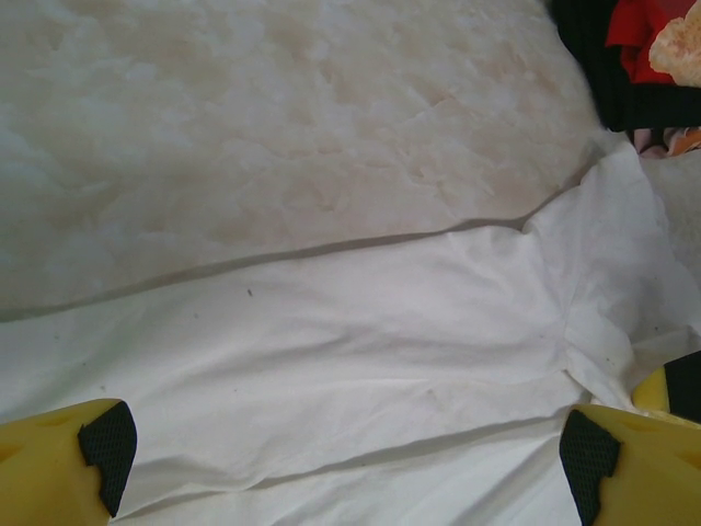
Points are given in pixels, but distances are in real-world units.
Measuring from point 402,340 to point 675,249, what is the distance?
0.355 metres

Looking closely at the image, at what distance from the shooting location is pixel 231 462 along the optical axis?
0.724 feet

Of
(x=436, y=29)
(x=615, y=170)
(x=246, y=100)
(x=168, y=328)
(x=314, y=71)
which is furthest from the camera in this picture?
(x=615, y=170)

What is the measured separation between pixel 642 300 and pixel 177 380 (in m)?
0.404

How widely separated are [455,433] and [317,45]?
302 mm

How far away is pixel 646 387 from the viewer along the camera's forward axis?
0.324 meters

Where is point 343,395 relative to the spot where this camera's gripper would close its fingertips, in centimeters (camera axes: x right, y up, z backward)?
(-0.1, -4.2, -16.2)

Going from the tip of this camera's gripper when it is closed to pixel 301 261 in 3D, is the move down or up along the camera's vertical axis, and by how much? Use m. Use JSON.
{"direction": "up", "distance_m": 0.038}

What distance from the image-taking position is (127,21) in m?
0.278

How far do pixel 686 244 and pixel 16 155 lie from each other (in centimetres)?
58.8

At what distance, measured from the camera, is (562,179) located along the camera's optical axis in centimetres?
40.7

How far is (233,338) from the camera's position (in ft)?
0.792

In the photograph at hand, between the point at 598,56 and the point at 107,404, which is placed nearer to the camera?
the point at 107,404

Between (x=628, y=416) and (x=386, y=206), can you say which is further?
(x=386, y=206)

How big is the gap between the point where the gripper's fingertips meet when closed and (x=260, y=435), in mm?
155

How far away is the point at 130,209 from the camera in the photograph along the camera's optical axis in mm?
241

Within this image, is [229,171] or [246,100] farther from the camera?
[246,100]

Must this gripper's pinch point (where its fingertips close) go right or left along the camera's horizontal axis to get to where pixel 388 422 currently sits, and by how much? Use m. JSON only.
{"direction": "right", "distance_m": 0.026}

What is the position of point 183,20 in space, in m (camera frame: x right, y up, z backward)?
(-0.111, 0.170, -0.295)

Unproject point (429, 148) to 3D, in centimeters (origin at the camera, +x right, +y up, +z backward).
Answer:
(7.0, 9.6, -35.0)

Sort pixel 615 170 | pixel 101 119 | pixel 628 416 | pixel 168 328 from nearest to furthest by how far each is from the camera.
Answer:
pixel 628 416, pixel 168 328, pixel 101 119, pixel 615 170

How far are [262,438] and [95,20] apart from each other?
0.275 metres

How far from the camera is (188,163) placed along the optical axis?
0.865 ft

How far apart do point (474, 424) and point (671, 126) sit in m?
0.393

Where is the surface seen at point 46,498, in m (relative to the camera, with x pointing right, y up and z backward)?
(-0.048, -0.038, -0.069)

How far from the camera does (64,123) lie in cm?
24.2

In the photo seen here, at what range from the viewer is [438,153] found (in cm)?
35.1
